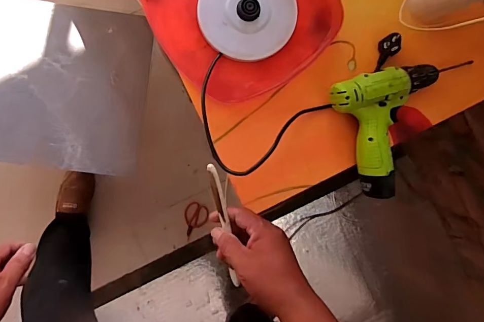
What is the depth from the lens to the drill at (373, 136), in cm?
55.3
